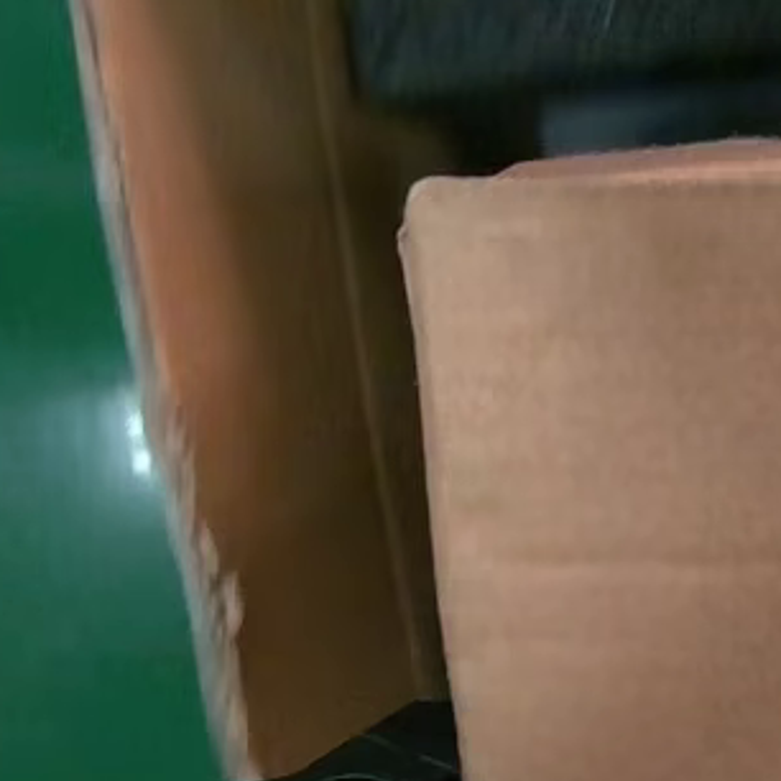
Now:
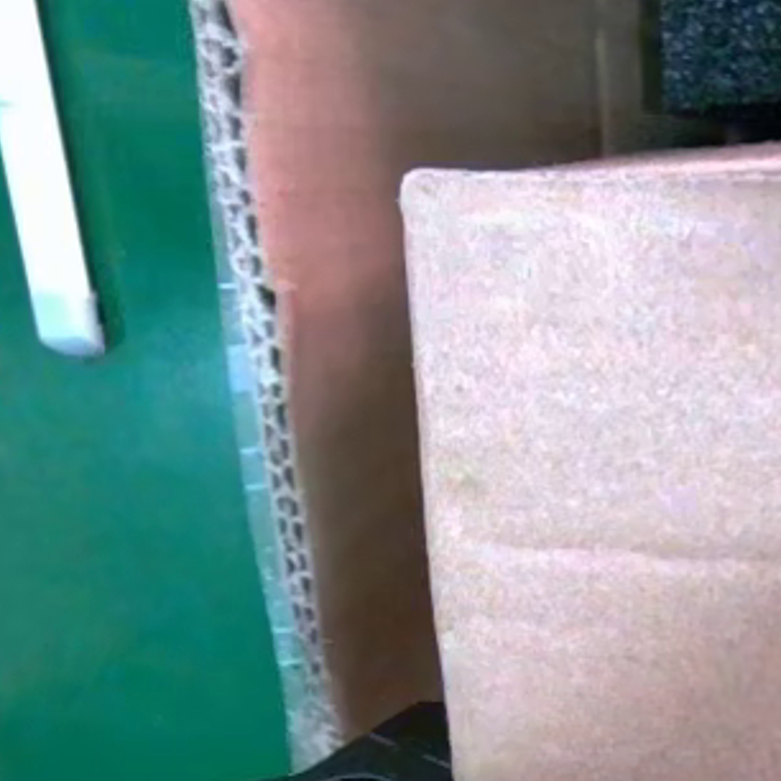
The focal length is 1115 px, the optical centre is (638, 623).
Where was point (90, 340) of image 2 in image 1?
out of view
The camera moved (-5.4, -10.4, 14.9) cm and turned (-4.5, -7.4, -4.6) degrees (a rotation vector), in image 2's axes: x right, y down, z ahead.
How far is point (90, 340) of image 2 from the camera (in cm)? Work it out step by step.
Match in image 1: out of view, so can't triangulate
Estimated depth ≈ 85.1 cm
